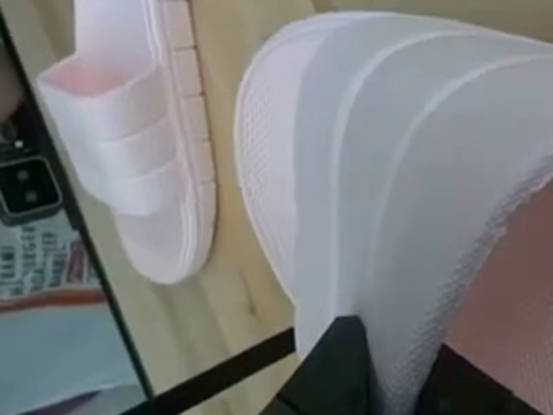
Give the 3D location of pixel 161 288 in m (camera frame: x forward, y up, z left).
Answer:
(0.439, -0.057, 0.079)

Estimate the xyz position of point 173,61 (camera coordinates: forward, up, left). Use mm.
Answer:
(333, 76, 53)

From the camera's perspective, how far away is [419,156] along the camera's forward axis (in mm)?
92

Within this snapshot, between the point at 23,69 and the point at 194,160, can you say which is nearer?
the point at 194,160

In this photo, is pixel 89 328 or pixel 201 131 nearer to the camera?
pixel 201 131

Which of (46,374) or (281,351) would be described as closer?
(281,351)

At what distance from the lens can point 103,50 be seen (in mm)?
349

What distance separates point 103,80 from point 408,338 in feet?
0.969

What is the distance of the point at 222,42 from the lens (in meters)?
0.326

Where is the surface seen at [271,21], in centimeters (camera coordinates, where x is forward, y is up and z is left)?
(29.3, 8.6, 0.2)

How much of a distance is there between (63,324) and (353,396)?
957 millimetres

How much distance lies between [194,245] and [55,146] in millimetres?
220

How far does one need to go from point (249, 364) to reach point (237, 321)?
0.170m

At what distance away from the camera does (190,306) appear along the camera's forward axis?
413 millimetres

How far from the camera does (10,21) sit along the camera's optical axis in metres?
0.533

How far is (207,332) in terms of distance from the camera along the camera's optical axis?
0.403m

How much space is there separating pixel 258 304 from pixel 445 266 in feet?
0.929

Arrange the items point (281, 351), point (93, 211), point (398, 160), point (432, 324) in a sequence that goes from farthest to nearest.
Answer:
1. point (93, 211)
2. point (281, 351)
3. point (398, 160)
4. point (432, 324)

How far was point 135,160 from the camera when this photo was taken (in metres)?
0.334

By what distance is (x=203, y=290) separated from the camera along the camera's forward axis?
0.396 metres

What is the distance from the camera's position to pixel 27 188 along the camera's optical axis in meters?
0.509

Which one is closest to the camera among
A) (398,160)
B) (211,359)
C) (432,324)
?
(432,324)
